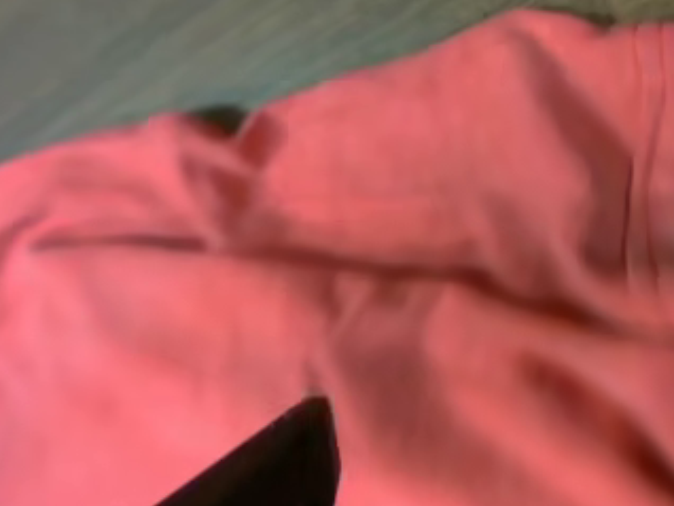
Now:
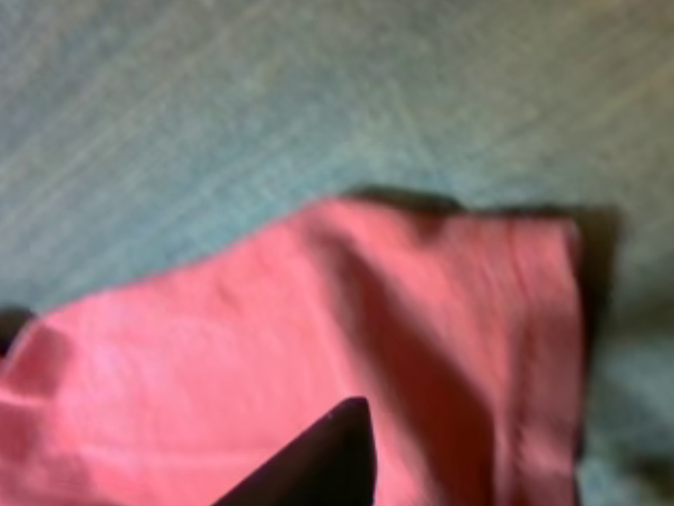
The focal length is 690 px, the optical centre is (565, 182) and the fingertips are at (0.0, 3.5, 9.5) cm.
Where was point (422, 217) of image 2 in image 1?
[594, 23]
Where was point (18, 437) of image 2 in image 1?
[238, 195]
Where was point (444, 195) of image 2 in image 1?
[603, 14]
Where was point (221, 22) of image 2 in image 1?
out of view
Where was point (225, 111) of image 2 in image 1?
out of view
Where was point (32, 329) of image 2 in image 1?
[254, 115]
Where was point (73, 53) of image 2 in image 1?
out of view
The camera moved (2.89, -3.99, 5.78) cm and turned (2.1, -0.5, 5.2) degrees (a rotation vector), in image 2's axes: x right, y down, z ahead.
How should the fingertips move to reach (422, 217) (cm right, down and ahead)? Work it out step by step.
Same point in image 1: (594, 23)
Lens distortion: small
With the camera's turn undone = (594, 23) rotated by (-2.1, 0.5, -5.2) degrees = (586, 47)
Parallax in y = 47 − 217 = -170 px
Pixels from centre = 47 − 182 = -135 px
Depth = (focal length × move down − pixels from centre × move ahead) ÷ parallax = (690 × (-3.99) − (-135) × 5.78) ÷ (-170) = (-2753.1 − (-780.3)) ÷ (-170) = -1972.8 ÷ (-170) = 11.6 cm
Right of the camera = (x − centre x) × depth ÷ focal length = (422 − 565) × 11.6 ÷ 690 = -2.4 cm
Down from the camera = (y − centre y) × depth ÷ focal length = (217 − 182) × 11.6 ÷ 690 = 0.6 cm
From the fingertips = (right, down, depth) − fingertips = (-2.4, 0.6, 11.6) − (0.0, 3.5, 9.5) = (-2.4, -2.9, 2.1) cm
Would the fingertips close on that exact spot? no
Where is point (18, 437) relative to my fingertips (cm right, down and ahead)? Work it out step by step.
Same point in image 1: (238, 195)
Lens distortion: small
With the camera's turn undone = (238, 195) rotated by (-2.1, 0.5, -5.2) degrees = (248, 249)
Parallax in x = 248 − 18 = 230 px
Pixels from centre = 248 − 565 = -317 px
Depth = (focal length × move right − pixels from centre × move ahead) ÷ parallax = (690 × 2.89 − (-317) × 5.78) ÷ 230 = (1994.1 − (-1832.26)) ÷ 230 = 3826.36 ÷ 230 = 16.6 cm
Right of the camera ≈ -13.4 cm
Down from the camera ≈ 6.2 cm
From the fingertips = (right, down, depth) − fingertips = (-13.4, 6.2, 16.6) − (0.0, 3.5, 9.5) = (-13.4, 2.7, 7.1) cm
Would the fingertips close on that exact spot? no
